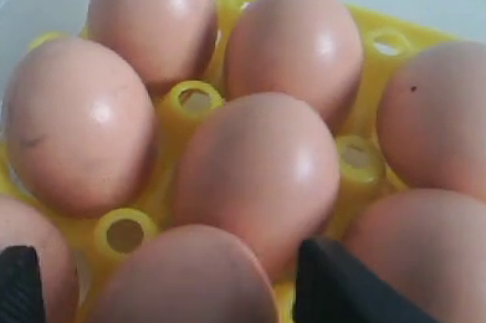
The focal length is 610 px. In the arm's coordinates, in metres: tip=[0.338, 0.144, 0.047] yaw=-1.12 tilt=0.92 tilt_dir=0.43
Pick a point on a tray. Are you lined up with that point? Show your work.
Tray: at (124, 234)
Going straight down, the gripper lands at: (167, 289)
Gap right in the picture ≈ -0.010 m
Gap up in the picture ≈ 0.021 m
Picture right, in the arm's axes = (cos(yaw), sin(yaw)) = (cos(-1.12), sin(-1.12)) = (0.436, -0.900)
Picture up, in the arm's axes = (-sin(yaw), cos(yaw)) = (0.900, 0.436)
Move = gap right * picture right + gap up * picture up = -0.010 * (0.436, -0.900) + 0.021 * (0.900, 0.436) = (0.015, 0.018) m
New position = tip + move = (0.338, 0.144) + (0.015, 0.018) = (0.353, 0.162) m
Length of the move = sqrt(0.015^2 + 0.018^2) = 0.023 m
Lined up (within 0.02 m)? 0.023 >= 0.02, so no
